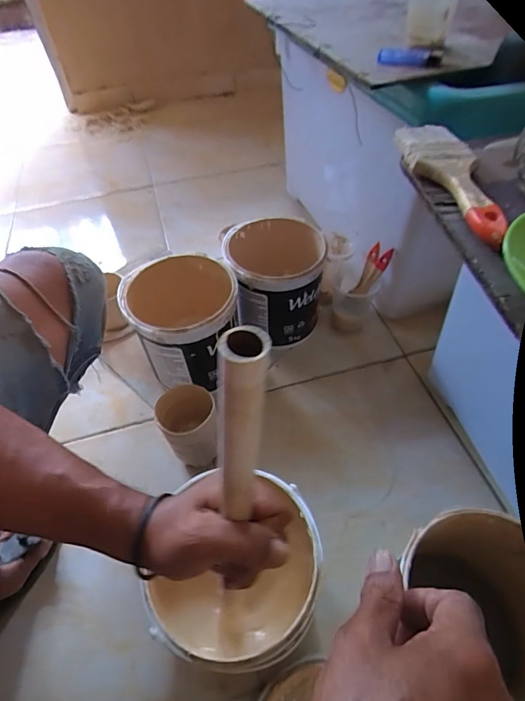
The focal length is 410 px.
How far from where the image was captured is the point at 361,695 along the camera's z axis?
0.178 metres

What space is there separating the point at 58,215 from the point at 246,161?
0.601 m

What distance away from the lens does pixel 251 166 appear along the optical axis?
128.1cm

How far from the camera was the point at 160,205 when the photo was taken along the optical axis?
116.9cm

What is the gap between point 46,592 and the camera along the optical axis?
558 mm

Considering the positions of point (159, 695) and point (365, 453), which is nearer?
point (159, 695)

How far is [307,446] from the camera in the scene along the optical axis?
2.253 feet

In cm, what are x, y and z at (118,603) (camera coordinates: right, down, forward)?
(-19.5, 34.2, 55.2)

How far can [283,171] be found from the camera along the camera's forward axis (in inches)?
48.47

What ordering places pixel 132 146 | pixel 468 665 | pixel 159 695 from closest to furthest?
pixel 468 665
pixel 159 695
pixel 132 146

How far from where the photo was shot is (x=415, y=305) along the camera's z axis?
80.4 cm

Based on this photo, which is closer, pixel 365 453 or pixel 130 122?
pixel 365 453

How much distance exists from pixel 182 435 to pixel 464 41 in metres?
0.701

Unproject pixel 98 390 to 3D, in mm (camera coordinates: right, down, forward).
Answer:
(-308, 74, 766)

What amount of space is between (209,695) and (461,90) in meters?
0.785

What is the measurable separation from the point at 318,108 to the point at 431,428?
0.802m

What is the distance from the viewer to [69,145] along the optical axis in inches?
57.50

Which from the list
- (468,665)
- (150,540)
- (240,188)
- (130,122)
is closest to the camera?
(468,665)

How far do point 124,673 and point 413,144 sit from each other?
68.7 cm

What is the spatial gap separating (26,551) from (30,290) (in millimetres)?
361

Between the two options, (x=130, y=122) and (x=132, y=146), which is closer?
(x=132, y=146)

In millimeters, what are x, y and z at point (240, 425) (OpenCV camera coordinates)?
(-11, 38, 204)

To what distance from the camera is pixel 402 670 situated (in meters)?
0.180
